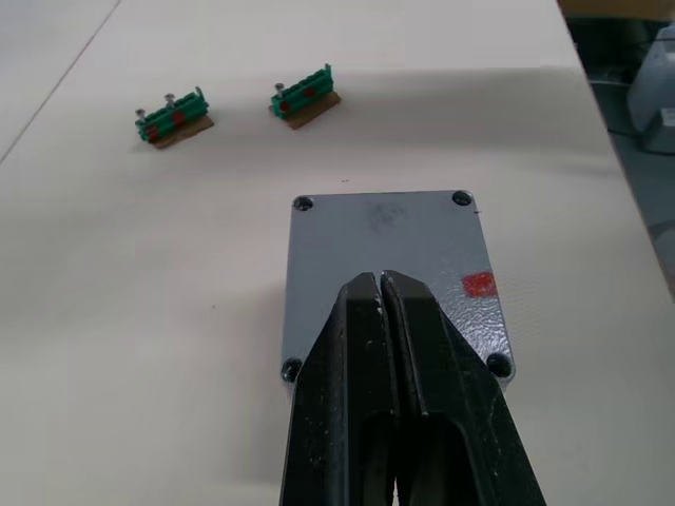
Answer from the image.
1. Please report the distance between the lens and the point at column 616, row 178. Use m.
About 0.236 m.
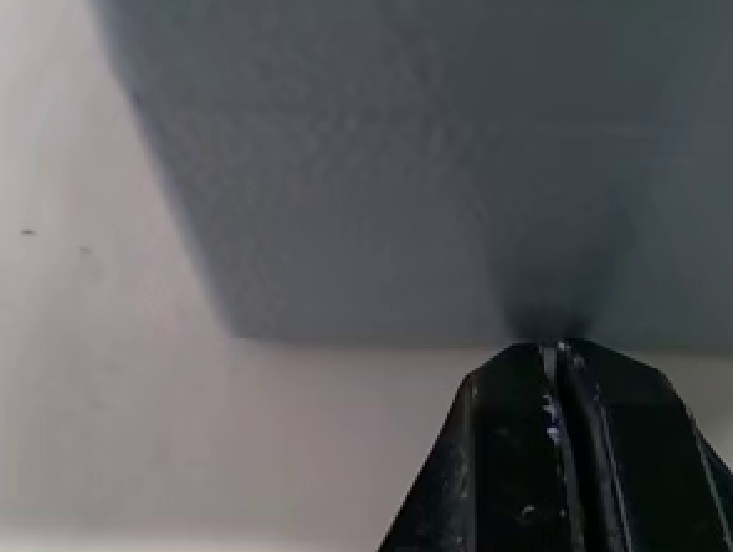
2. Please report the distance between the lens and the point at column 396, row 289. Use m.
About 0.088 m.
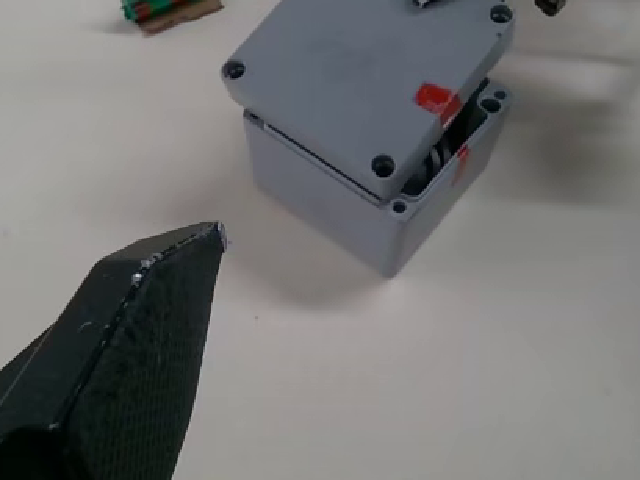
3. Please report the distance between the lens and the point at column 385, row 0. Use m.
About 0.202 m.
